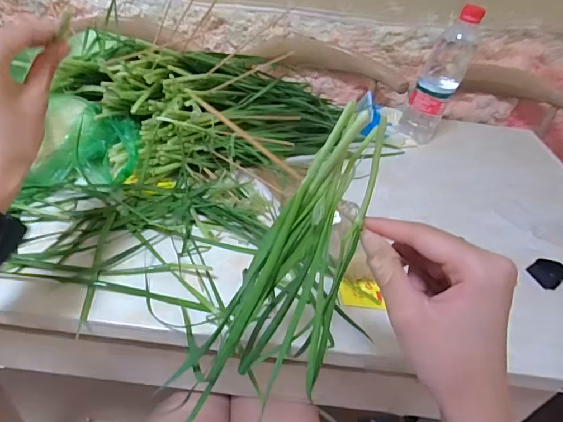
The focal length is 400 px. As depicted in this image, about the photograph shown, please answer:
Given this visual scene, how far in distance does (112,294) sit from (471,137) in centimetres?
77.7

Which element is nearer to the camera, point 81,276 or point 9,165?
point 9,165

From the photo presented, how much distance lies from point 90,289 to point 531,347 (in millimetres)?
474

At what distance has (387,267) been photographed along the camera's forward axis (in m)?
0.249

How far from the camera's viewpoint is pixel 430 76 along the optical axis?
73.9 centimetres

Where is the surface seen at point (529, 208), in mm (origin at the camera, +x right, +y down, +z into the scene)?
(371, 0, 668)

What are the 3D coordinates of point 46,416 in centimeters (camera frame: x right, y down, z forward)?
(-58.7, 51.2, 90.4)

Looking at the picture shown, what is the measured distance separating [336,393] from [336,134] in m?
0.398

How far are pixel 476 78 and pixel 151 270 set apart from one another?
1445 millimetres

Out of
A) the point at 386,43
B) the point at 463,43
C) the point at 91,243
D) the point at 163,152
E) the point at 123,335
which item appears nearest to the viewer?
the point at 123,335

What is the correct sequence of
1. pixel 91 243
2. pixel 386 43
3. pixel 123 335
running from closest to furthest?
pixel 123 335 → pixel 91 243 → pixel 386 43

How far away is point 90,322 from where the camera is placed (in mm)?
372

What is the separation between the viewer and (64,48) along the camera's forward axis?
12.28 inches

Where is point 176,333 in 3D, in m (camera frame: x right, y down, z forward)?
(-0.104, 0.121, 0.378)

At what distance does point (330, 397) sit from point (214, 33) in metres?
1.207

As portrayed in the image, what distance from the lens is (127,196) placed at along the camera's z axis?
1.700 feet

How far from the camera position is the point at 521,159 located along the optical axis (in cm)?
79.1

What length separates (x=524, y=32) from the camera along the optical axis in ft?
4.251

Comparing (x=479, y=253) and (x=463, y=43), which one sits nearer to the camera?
(x=479, y=253)

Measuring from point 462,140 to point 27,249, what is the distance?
0.804 metres

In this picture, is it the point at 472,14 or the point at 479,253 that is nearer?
the point at 479,253

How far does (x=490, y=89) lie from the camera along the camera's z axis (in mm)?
1503

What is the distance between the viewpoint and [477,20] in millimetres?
691
